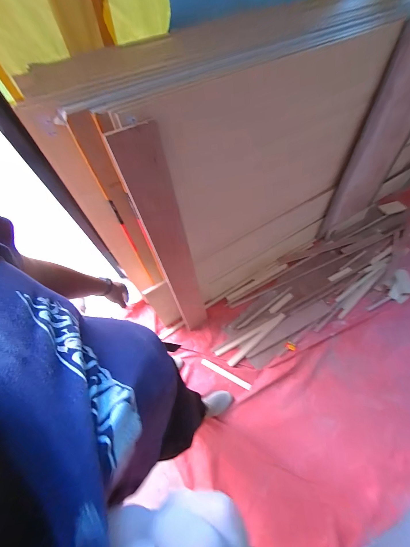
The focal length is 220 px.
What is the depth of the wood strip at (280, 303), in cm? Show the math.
Endpoints: (269, 313), (292, 294)
Actual size ≈ 21.7 cm
Size in the image = √((292 - 269)² + (313 - 294)²) = 30 px
Distance = focal length · actual size / size in the image = 220 · 21.7 / 30 = 159.1 cm
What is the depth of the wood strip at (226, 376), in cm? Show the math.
Endpoints: (201, 360), (250, 388)
Actual size ≈ 36.7 cm
Size in the image = √((250 - 201)² + (388 - 360)²) = 56 px
Distance = focal length · actual size / size in the image = 220 · 36.7 / 56 = 144.2 cm
